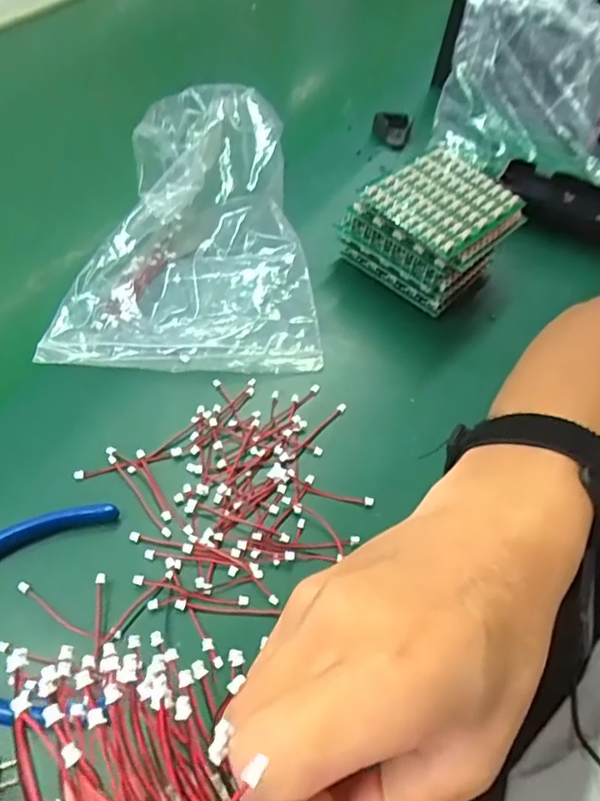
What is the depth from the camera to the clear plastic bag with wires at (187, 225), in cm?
40.1
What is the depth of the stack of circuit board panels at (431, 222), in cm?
42.0
